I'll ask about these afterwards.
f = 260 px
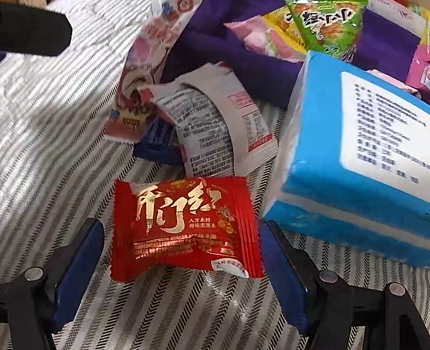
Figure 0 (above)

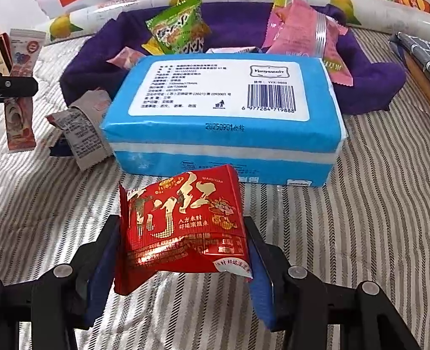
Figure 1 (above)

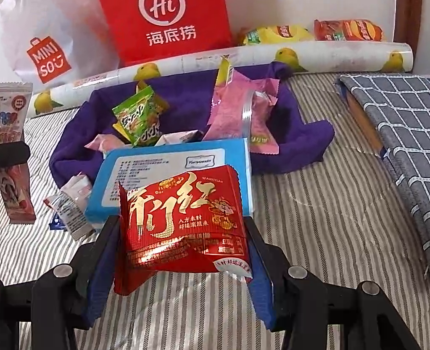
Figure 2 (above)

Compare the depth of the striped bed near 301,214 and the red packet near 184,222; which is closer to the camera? red packet
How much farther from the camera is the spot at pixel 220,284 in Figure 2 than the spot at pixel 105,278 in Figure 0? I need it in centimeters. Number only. 10.4
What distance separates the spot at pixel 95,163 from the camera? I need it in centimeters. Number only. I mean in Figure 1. 20.4
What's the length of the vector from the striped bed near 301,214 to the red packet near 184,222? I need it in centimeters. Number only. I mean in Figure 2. 19.4
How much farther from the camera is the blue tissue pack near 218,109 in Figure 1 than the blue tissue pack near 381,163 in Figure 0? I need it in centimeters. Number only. 5.7
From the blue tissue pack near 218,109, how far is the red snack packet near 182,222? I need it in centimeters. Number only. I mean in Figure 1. 8.1
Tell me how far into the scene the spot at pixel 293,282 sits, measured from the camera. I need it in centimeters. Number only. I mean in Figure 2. 7.5
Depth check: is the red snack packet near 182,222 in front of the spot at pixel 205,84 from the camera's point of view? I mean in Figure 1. Yes
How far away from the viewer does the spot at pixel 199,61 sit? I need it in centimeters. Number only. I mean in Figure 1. 18.6
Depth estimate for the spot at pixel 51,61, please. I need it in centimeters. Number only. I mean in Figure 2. 42.2
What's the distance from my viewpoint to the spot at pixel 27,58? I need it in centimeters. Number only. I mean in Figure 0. 20.3
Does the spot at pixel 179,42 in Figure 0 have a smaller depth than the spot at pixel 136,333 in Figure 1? No
